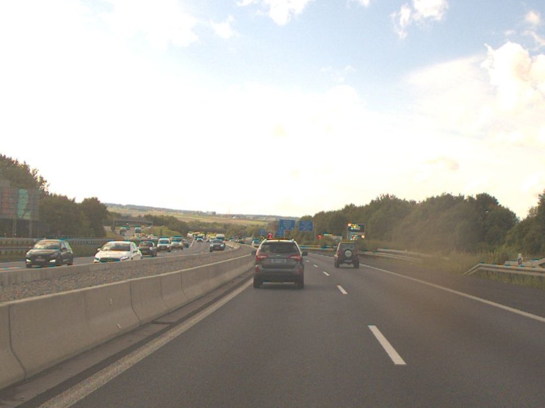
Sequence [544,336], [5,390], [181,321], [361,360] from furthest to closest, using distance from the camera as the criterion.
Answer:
[181,321] → [544,336] → [361,360] → [5,390]

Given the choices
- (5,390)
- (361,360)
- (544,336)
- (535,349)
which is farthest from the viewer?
(544,336)

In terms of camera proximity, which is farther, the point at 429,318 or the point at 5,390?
the point at 429,318

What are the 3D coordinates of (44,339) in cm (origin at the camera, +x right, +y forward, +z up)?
(-289, 1164, -165)

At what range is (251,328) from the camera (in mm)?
16704

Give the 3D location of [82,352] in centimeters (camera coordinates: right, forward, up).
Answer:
(-267, 1285, -200)

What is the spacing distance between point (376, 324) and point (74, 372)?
7.88m

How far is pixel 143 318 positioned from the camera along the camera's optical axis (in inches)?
701

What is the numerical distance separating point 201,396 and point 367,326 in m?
8.59

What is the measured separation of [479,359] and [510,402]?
3.31 metres

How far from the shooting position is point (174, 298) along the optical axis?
2230 centimetres

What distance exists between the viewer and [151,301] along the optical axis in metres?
19.5

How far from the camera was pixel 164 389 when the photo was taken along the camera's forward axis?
9.73 meters

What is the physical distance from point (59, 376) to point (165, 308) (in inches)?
376

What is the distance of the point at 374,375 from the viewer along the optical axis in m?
10.7

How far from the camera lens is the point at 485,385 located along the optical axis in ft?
32.6

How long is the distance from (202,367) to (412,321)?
807cm

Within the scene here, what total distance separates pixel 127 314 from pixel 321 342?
13.3 feet

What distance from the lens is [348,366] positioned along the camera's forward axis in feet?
38.0

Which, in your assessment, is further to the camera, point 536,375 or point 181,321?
point 181,321

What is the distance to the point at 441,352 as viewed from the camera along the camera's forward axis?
43.3ft

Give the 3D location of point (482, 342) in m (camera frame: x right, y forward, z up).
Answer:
(3.40, 14.46, -2.14)

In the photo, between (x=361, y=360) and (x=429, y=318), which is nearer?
(x=361, y=360)
